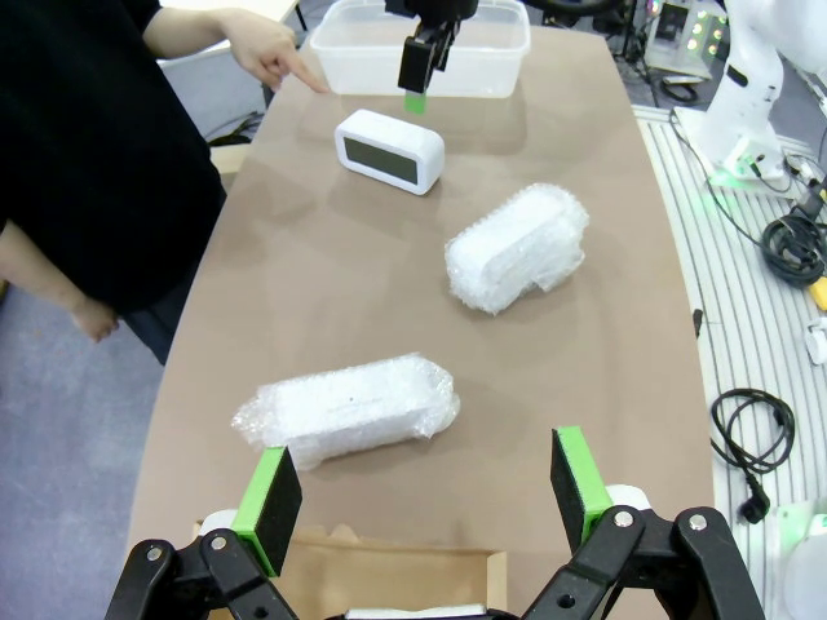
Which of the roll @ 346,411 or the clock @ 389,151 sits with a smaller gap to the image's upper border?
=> the clock
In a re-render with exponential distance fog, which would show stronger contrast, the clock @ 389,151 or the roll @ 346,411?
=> the roll
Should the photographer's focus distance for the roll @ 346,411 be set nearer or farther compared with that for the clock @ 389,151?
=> nearer
